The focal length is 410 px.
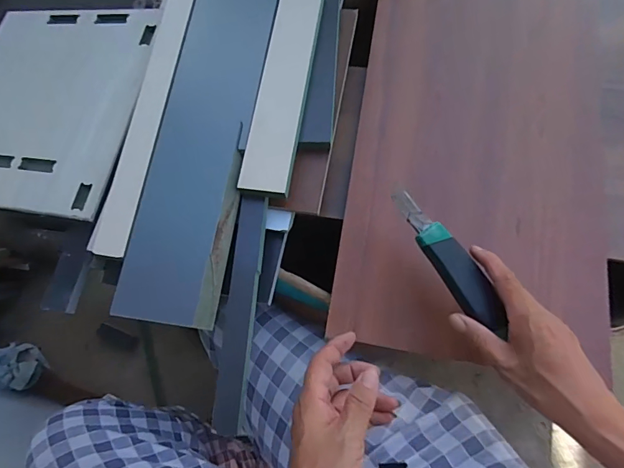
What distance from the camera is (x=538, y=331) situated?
0.32 metres

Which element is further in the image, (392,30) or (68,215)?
(392,30)

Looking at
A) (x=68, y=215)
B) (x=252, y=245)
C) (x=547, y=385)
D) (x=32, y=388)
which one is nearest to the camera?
(x=547, y=385)

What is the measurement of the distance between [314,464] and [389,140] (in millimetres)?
344

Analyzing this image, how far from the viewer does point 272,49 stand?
1.479 feet

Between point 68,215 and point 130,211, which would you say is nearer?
point 130,211

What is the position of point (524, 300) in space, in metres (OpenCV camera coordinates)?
(0.163, 0.051, 0.325)

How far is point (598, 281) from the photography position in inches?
16.44

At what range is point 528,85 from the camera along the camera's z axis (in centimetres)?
49.2

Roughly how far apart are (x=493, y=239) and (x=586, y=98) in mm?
221

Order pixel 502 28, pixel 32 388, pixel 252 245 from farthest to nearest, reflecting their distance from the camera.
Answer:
pixel 32 388, pixel 502 28, pixel 252 245

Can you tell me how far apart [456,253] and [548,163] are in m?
0.19

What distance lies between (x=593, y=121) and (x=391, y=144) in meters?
0.23

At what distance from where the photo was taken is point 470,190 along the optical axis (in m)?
0.45

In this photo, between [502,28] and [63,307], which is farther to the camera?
[502,28]

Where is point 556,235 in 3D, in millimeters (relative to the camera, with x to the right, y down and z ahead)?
(249, 1, 431)

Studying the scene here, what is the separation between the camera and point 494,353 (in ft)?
1.07

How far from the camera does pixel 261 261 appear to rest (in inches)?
16.01

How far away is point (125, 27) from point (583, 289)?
0.63 m

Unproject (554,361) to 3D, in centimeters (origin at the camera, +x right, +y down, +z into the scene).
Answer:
(17.5, 9.2, 30.7)

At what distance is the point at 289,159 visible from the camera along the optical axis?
409 millimetres

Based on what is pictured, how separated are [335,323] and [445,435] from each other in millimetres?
139

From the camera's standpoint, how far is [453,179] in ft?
1.49
